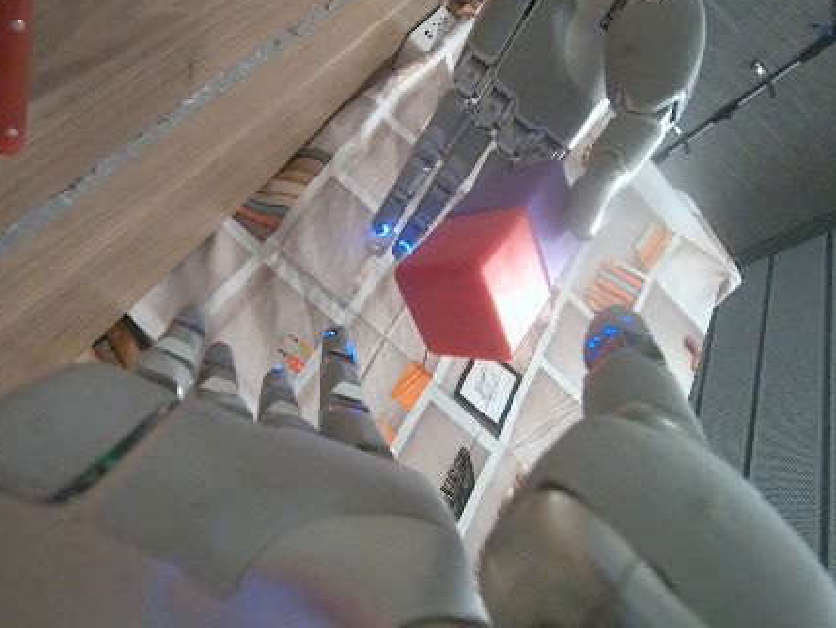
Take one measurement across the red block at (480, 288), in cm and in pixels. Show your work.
Physical span ≈ 5.3 cm
Edges: (410, 309), (543, 270)
Span in pixels = √((543 - 410)² + (309 - 270)²) = 139 px
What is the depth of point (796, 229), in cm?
172.5
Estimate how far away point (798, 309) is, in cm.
153.1
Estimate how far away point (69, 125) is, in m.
0.260
